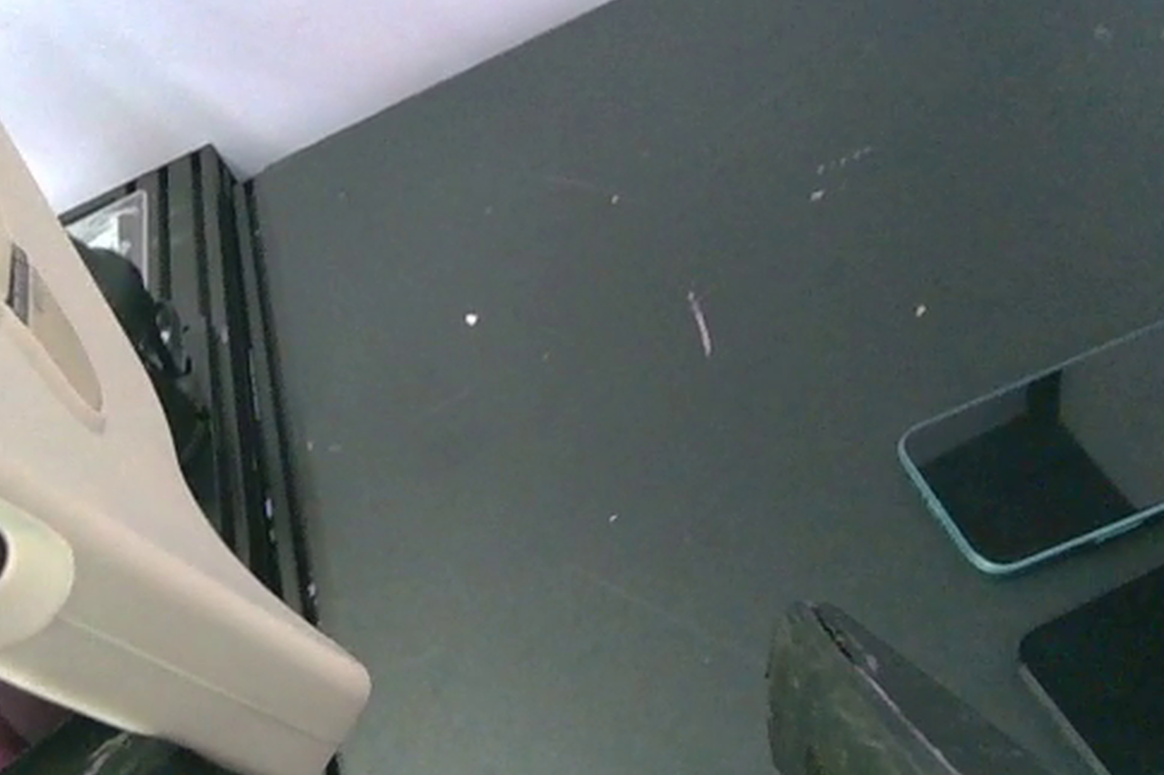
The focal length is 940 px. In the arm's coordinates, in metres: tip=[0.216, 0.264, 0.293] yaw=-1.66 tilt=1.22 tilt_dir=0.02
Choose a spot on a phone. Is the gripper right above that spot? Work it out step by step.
Phone: pixel (1148, 423)
Where the gripper would land: below the image
Offset right in the image ≈ 0.177 m
Offset up in the image ≈ 0.181 m
Image right, in the arm's axes = (cos(yaw), sin(yaw)) = (cos(-1.66), sin(-1.66)) = (-0.089, -0.996)
Image up, in the arm's axes = (-sin(yaw), cos(yaw)) = (0.996, -0.089)
Move = offset right × image right + offset up × image up = 0.177 × (-0.089, -0.996) + 0.181 × (0.996, -0.089) = (0.165, -0.192) m
Target = tip + move = (0.216, 0.264) + (0.165, -0.192) = (0.381, 0.072) m
Distance to move = √(0.165² + (-0.192)²) = 0.253 m
Lined up (within 0.02 m)? 0.253 ≥ 0.02, so no
